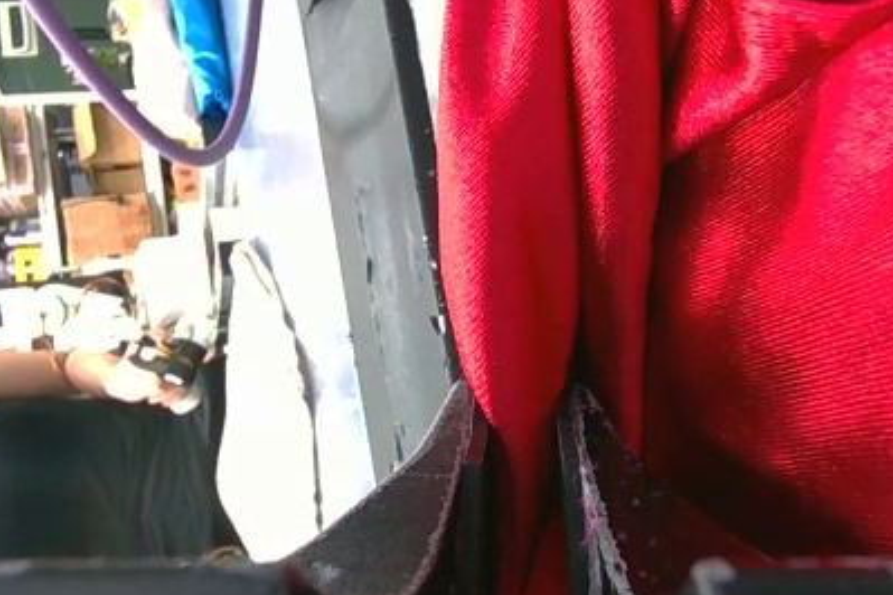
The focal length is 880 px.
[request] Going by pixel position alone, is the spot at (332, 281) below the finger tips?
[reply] no
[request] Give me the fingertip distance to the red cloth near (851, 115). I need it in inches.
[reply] approx. 2.9 inches
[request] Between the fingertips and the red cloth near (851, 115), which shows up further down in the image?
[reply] the fingertips
